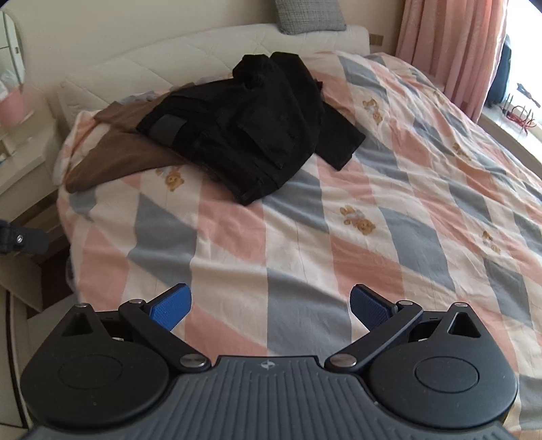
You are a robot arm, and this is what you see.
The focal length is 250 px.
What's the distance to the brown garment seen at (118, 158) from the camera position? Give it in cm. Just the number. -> 43.9
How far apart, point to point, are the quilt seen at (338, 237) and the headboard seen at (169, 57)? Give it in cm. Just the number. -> 84.2
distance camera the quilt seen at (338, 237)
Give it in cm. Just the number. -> 40.7
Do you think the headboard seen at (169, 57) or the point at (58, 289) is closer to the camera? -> headboard seen at (169, 57)
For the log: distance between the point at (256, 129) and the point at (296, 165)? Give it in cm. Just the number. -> 11.5
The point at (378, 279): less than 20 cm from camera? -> no
